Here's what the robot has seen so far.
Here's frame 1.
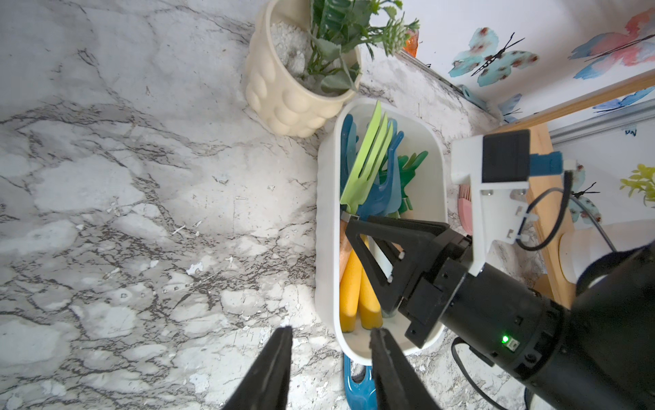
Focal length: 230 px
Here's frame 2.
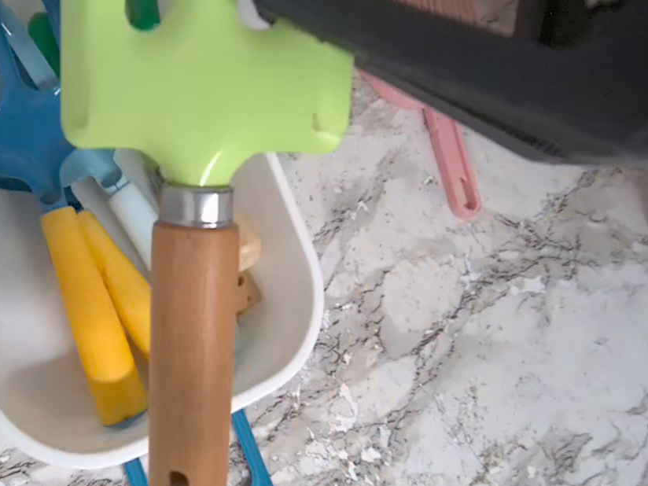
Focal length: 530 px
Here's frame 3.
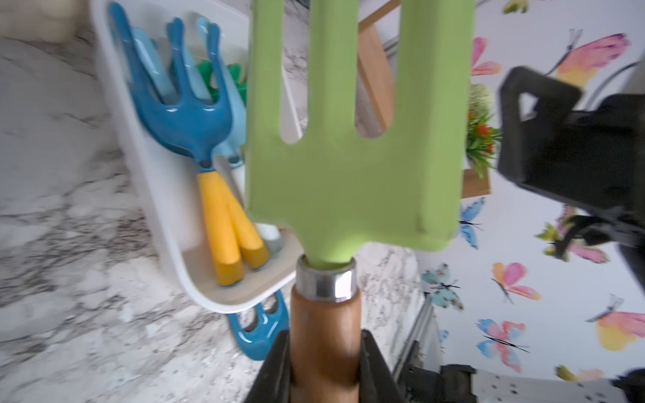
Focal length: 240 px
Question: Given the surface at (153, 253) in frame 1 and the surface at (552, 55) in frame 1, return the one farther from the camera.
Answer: surface at (552, 55) in frame 1

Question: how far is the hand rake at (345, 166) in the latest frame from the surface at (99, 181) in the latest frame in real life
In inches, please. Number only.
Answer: 8.4

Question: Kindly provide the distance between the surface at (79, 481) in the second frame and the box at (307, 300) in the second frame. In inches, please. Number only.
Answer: 5.5

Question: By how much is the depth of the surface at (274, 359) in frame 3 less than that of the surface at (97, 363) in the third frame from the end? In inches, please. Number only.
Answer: 4.0

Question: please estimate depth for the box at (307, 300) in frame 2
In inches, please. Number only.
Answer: 10.3

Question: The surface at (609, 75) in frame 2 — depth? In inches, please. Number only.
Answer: 3.4

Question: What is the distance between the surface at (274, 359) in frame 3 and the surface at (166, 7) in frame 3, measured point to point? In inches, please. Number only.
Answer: 9.8

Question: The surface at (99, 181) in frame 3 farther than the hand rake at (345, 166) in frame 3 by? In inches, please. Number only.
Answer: 4.8

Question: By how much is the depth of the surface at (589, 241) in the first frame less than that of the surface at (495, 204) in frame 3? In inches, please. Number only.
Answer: 10.3

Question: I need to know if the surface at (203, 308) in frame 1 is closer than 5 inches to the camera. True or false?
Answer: False

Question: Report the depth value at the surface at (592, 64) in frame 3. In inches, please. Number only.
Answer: 21.0

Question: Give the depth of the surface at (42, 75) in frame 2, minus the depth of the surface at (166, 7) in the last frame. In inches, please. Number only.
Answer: 1.9

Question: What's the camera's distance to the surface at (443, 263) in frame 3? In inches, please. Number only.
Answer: 30.8

